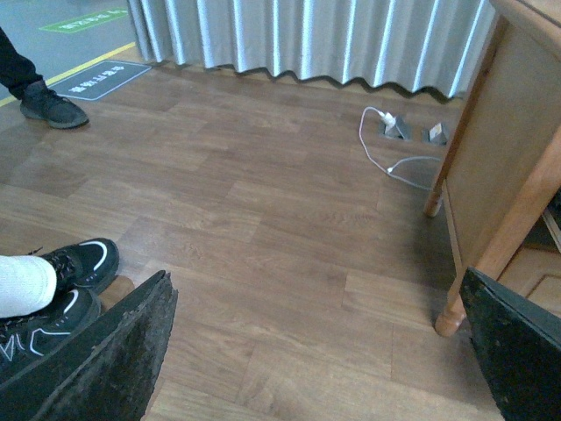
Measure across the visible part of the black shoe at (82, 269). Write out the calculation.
Actual span ~ 12.2 cm
Edge pixels: (57, 276), (118, 260)
Span in the image = sqrt((118 - 57)**2 + (276 - 260)**2) = 63 px
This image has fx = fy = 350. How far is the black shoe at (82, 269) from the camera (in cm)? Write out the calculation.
Depth = focal length * actual span / span in the image = 350 * 12.2 / 63 = 67.8 cm
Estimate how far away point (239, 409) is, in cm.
55.9
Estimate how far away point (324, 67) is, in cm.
162.8
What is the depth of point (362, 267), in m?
0.802
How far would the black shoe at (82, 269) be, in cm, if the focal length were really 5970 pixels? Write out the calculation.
Depth = focal length * actual span / span in the image = 5970 * 12.2 / 63 = 1156.1 cm
